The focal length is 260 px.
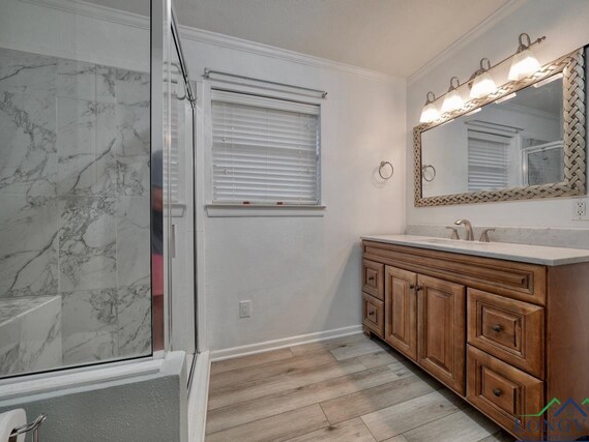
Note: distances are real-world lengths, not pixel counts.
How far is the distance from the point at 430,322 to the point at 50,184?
7.30 ft

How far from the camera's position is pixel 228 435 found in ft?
3.91

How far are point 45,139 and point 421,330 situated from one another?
2.35 meters

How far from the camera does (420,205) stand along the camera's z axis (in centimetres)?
217

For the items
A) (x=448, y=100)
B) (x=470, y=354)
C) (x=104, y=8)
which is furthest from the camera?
(x=448, y=100)

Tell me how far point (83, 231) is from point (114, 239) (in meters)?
0.16

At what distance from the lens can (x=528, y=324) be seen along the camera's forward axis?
101 centimetres

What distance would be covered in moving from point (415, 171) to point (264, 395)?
6.64 feet

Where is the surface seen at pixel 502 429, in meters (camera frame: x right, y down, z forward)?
(0.97, 0.96, 1.18)

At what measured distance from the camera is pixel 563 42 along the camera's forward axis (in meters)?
1.31

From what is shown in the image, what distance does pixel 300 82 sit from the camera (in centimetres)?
201

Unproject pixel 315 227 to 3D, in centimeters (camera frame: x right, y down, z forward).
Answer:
(17, 5, 207)

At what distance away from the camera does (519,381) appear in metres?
1.04

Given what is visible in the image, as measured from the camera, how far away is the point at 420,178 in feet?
7.12

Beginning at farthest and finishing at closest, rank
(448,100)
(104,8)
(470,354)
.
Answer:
(448,100) > (104,8) > (470,354)

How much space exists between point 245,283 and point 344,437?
108 cm

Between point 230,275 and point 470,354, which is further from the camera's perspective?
point 230,275

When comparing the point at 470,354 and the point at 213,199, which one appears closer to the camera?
the point at 470,354

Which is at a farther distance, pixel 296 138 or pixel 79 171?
pixel 296 138

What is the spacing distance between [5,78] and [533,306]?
8.17 ft

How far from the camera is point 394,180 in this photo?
232 cm

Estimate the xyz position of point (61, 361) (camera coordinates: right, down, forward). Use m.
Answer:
(-0.97, 0.59, 1.07)

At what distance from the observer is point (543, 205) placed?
54.4 inches
